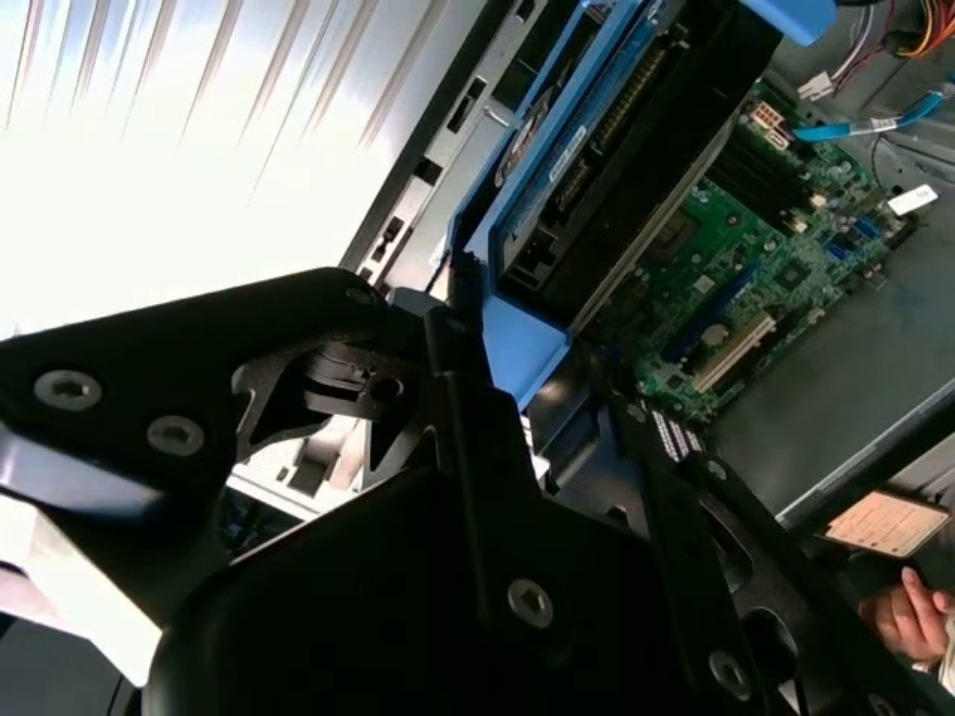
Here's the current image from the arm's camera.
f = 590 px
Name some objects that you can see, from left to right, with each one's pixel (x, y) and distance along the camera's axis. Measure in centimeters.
1. green motherboard: [779, 230], 44.9 cm
2. white cable connector: [821, 85], 39.4 cm
3. blue cable: [833, 132], 37.1 cm

